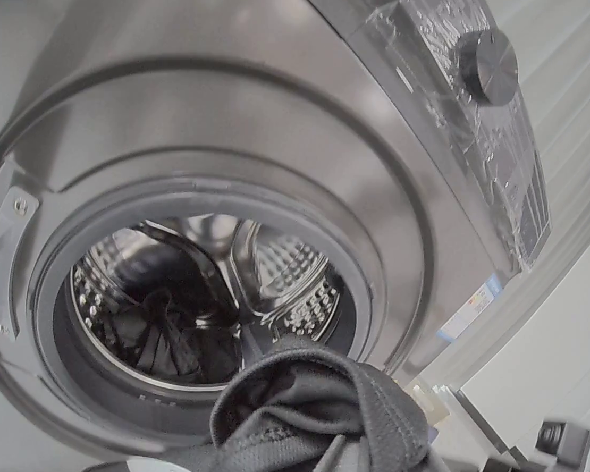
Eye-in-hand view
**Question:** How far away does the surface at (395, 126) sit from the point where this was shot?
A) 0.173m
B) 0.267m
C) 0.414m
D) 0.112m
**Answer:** A

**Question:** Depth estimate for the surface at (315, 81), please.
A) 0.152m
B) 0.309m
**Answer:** A

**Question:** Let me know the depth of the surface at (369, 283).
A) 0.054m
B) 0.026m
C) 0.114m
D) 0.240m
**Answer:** D

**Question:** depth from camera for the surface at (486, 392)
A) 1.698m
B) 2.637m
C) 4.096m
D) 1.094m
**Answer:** A

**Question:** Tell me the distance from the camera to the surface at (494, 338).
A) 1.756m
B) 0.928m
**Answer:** A

